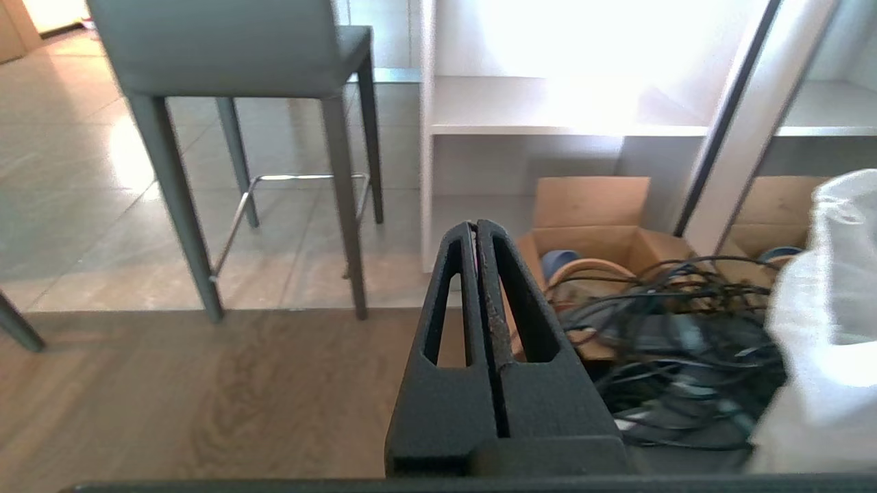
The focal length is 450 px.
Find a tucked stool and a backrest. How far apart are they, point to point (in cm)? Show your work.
Tucked stool: at (223, 50), depth ≈ 70.2 cm
Backrest: at (190, 46), depth ≈ 69.8 cm
Offset across the image ≈ 5.2 cm
Depth offset = 70.2 - 69.8 = 0.4 cm
Total distance = √(offset across the image² + depth offset²) = √(5.2² + 0.4²) = 5.2 cm
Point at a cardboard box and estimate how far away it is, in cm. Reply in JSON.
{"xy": [589, 206], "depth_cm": 95.1}
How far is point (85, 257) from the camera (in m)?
1.228
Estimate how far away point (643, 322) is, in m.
0.609
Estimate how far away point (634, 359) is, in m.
0.568
